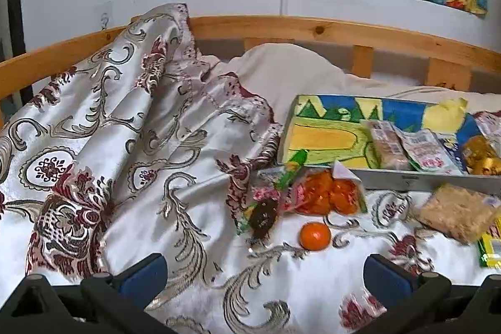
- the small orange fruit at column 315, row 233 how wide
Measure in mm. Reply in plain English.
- From the image, the width of the small orange fruit at column 315, row 233 is estimated at 34 mm.
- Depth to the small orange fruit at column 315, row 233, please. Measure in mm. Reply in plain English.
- Looking through the camera, the small orange fruit at column 315, row 233 is about 318 mm away.
